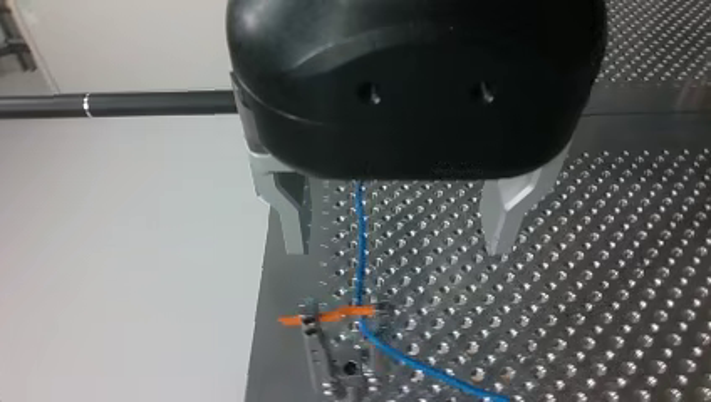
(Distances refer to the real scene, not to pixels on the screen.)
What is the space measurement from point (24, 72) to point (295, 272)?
2.114 meters

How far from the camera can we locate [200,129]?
1.950ft

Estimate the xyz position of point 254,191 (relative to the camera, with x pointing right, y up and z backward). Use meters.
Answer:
(-0.105, 0.025, -0.500)

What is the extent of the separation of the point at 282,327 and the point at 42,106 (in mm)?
487

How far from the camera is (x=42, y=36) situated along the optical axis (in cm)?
169.3

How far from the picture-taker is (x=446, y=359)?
345 mm

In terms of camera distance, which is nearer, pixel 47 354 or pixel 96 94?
pixel 47 354

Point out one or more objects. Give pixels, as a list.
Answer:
- orange-marked clip [336, 317]
- blue cable [359, 243]

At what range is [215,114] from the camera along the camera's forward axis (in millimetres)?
646

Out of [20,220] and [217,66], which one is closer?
[20,220]

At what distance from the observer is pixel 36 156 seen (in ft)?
1.844

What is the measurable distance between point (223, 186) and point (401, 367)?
268mm

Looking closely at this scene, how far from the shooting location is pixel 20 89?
1.891 m

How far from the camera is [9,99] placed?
644mm

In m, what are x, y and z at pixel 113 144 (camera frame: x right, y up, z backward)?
(-0.280, 0.081, -0.577)

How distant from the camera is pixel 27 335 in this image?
0.383m

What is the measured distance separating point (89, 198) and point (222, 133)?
0.513 ft

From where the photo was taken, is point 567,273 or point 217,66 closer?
point 567,273
